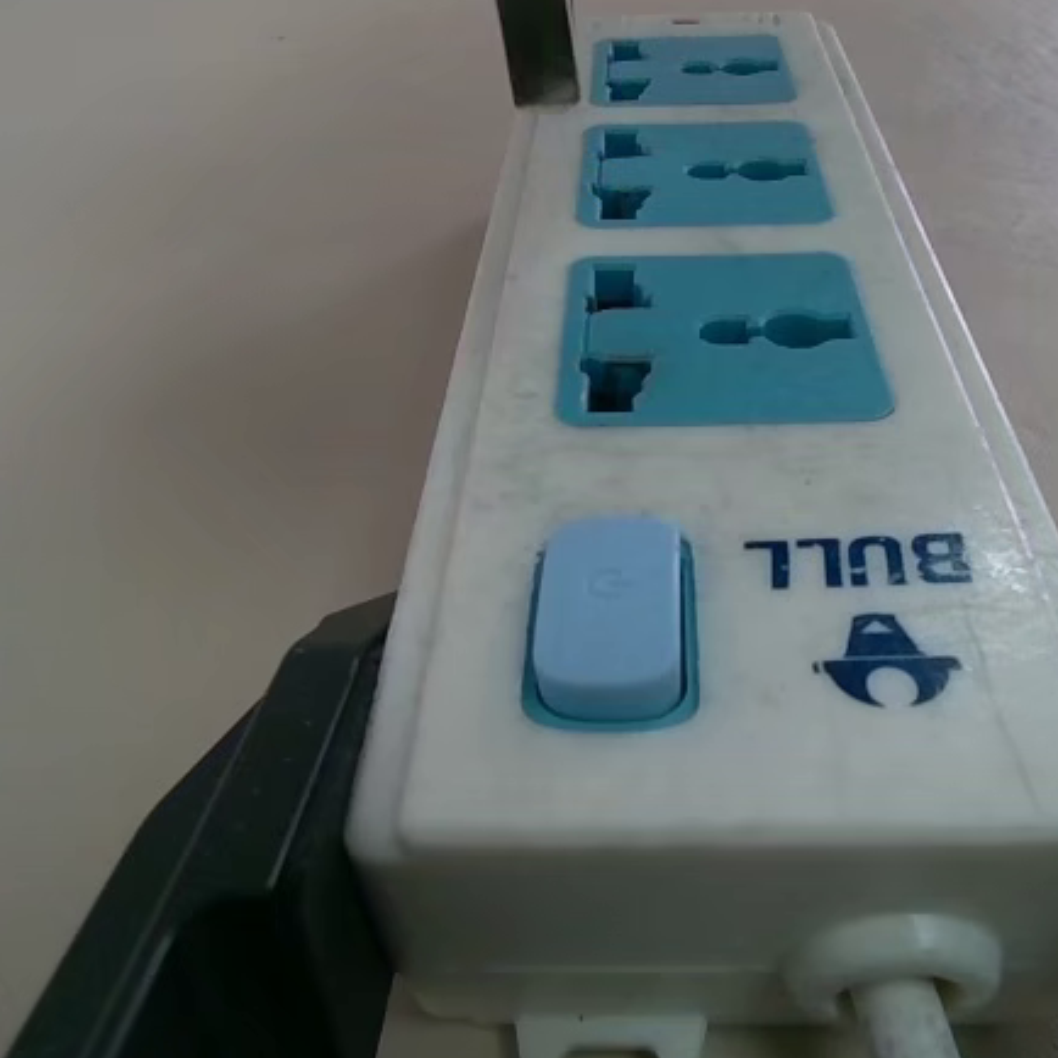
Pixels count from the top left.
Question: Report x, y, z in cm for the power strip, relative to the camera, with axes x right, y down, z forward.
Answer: (0.9, 1.3, 6.7)

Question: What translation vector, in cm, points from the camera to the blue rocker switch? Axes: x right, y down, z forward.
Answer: (-0.1, 0.8, 6.9)

